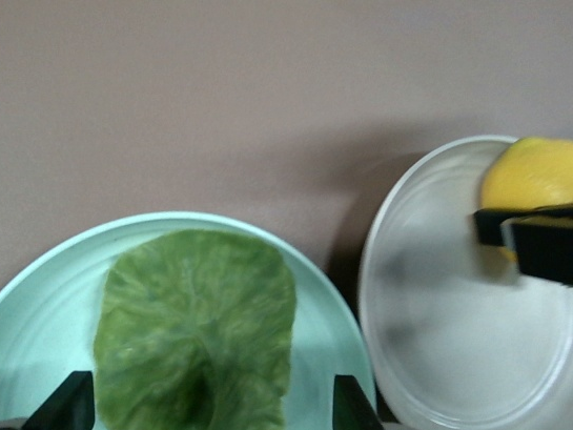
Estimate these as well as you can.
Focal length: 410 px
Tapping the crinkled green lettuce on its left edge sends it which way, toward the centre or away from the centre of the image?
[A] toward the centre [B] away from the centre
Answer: [A] toward the centre
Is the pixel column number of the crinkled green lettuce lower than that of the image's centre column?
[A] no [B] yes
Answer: [B] yes
